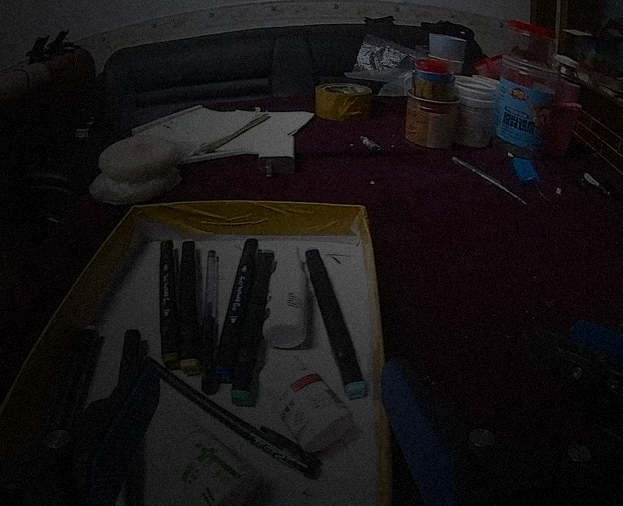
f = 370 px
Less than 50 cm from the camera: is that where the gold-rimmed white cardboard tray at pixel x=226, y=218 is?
yes
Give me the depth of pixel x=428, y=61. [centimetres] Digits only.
47.6
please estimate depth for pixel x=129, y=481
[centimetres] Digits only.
15.9
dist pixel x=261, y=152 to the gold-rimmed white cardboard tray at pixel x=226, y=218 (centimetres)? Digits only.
16.0
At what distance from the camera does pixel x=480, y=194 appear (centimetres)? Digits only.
42.9
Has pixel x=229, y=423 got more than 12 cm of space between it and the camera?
yes
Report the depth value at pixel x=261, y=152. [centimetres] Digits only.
46.3
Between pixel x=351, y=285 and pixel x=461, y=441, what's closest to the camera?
pixel x=461, y=441
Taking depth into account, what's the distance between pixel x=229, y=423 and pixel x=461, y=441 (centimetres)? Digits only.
16.2
